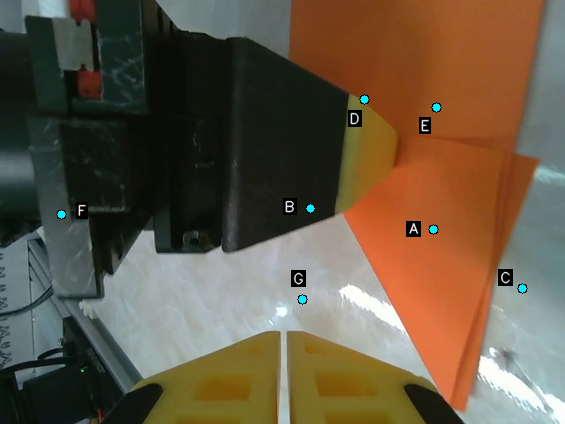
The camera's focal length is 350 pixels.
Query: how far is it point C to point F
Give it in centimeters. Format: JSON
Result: {"answer_cm": 12.8}
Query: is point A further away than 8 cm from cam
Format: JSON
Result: {"answer": true}
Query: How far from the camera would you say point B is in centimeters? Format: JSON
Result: {"answer_cm": 9.7}
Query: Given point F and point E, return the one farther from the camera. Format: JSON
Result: {"answer": "point E"}
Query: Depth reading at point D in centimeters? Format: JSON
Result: {"answer_cm": 13.7}
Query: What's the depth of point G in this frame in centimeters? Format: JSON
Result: {"answer_cm": 17.1}
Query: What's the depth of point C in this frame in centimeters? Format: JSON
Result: {"answer_cm": 10.8}
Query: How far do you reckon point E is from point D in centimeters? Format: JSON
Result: {"answer_cm": 2.9}
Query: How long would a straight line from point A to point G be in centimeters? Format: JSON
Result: {"answer_cm": 7.4}
